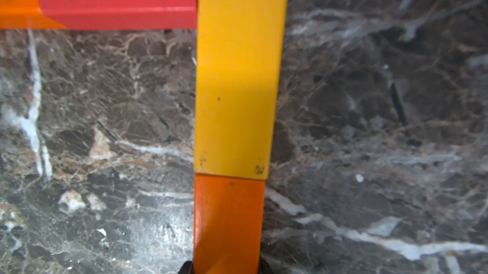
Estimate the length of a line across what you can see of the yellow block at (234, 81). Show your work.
True span ≈ 2.9 cm
Opposite edges: (196, 80), (277, 83)
Span in the image = sqrt((277 - 196)^2 + (83 - 80)^2) = 81 px
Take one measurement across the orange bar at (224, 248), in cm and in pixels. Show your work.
True span ≈ 2.8 cm
Opposite edges: (194, 248), (259, 249)
Span in the image = sqrt((259 - 194)^2 + (249 - 248)^2) = 65 px
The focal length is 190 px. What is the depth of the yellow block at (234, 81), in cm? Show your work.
Distance from the camera = focal length * true span / span in the image = 190 * 2.9 / 81 = 6.8 cm
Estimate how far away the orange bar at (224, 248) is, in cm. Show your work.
Distance from the camera = focal length * true span / span in the image = 190 * 2.8 / 65 = 8.2 cm
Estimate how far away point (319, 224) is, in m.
0.09
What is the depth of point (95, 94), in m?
0.09
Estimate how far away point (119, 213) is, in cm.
10.1
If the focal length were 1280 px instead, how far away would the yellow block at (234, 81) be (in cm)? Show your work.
Distance from the camera = focal length * true span / span in the image = 1280 * 2.9 / 81 = 45.8 cm
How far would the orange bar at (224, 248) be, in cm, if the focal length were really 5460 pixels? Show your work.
Distance from the camera = focal length * true span / span in the image = 5460 * 2.8 / 65 = 235.2 cm
